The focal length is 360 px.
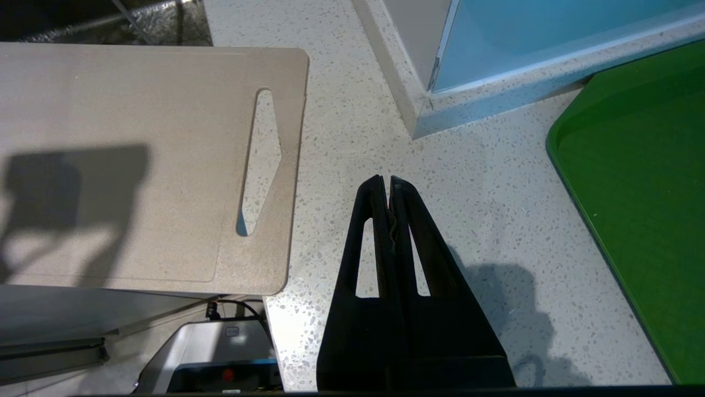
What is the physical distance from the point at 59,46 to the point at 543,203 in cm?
53.9

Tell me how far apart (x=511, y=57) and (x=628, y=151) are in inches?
6.28

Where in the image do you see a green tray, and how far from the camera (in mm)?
(639, 193), 326 mm

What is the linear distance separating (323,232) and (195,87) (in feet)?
0.686

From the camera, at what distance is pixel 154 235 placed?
31.9 cm

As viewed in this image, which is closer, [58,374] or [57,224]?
[57,224]

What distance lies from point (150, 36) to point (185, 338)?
787mm

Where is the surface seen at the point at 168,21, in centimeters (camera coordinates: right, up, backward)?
(-39.7, 37.4, -73.6)

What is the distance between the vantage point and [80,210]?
1.070 ft

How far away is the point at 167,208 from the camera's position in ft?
1.074

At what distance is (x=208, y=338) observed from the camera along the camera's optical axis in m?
1.000

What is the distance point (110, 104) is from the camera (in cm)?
36.3

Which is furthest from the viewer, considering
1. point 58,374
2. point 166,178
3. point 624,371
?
point 58,374

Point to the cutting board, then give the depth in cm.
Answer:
(137, 160), 34.3 cm

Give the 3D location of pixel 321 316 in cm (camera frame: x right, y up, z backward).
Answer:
(-2.8, -9.9, -29.6)

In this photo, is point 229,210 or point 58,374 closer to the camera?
point 229,210

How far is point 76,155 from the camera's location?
1.130ft

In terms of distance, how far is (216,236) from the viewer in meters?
0.319

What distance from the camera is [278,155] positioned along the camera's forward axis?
0.347 m
